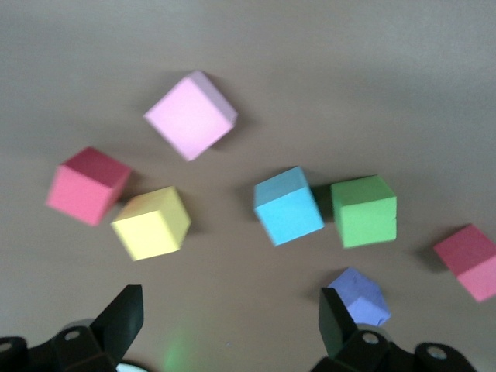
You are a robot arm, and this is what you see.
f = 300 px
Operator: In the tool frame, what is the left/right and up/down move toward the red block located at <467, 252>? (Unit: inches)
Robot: right: 11.5; down: 1.5
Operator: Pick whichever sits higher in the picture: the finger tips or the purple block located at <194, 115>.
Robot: the purple block located at <194, 115>
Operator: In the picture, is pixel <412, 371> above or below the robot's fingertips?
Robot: below
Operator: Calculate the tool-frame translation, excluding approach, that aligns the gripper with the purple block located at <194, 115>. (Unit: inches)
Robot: left: 1.8; up: 4.8
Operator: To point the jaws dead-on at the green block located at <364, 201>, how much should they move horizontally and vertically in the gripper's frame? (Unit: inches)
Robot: right: 5.5; up: 1.3
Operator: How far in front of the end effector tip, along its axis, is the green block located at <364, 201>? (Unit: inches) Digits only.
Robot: 7.0
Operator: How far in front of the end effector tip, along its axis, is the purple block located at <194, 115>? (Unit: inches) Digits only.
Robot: 5.6
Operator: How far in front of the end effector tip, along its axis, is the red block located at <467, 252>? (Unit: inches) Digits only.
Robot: 8.7
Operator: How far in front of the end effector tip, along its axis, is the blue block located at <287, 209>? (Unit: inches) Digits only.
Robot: 7.1
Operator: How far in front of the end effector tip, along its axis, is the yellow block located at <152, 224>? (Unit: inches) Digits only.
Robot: 7.4
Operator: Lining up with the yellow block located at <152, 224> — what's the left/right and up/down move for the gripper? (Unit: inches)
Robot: left: 4.1; up: 0.2
